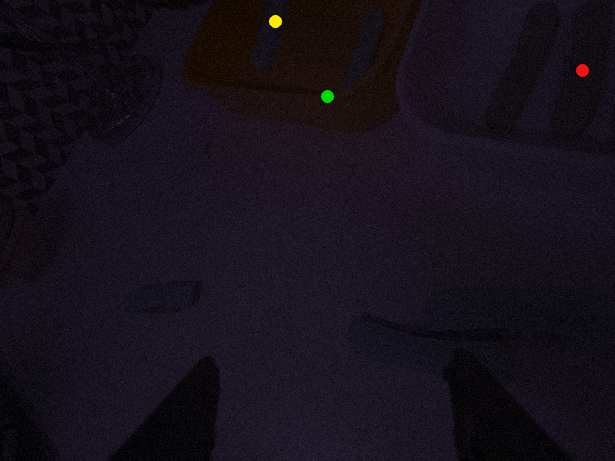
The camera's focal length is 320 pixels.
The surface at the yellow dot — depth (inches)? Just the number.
9.2
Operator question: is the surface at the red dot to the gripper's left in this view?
No.
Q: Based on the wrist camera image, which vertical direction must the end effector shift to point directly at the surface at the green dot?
up
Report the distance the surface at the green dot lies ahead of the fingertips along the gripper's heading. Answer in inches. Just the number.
7.4
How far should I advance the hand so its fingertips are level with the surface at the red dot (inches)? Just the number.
6.6
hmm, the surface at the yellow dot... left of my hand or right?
left
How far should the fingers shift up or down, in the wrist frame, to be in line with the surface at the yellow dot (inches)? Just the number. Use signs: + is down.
-3.3
